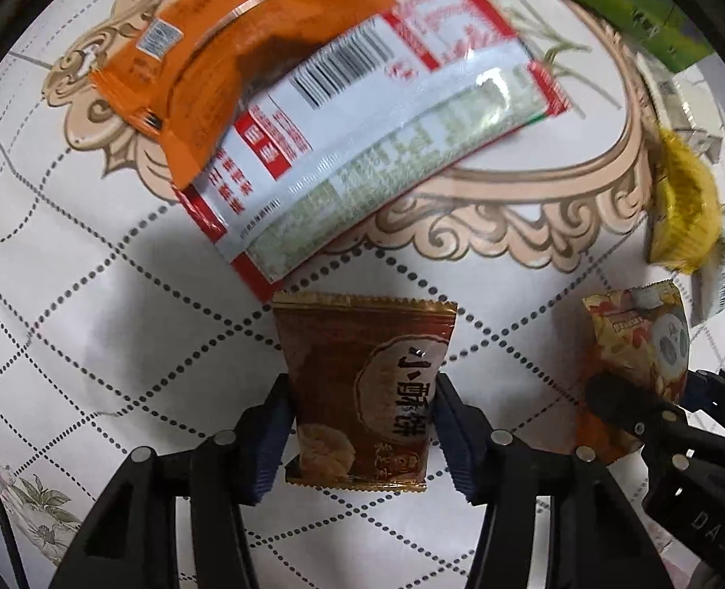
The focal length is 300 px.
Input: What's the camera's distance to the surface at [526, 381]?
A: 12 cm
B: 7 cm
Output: A
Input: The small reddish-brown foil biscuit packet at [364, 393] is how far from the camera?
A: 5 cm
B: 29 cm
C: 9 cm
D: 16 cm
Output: C
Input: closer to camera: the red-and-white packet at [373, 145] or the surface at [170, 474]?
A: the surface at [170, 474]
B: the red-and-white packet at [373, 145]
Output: A
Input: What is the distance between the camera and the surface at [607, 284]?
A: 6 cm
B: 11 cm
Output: B
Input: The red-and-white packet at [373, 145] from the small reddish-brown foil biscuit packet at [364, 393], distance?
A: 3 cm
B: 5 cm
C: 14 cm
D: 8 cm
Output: D
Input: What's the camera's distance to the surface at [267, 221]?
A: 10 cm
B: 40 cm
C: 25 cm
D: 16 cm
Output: A
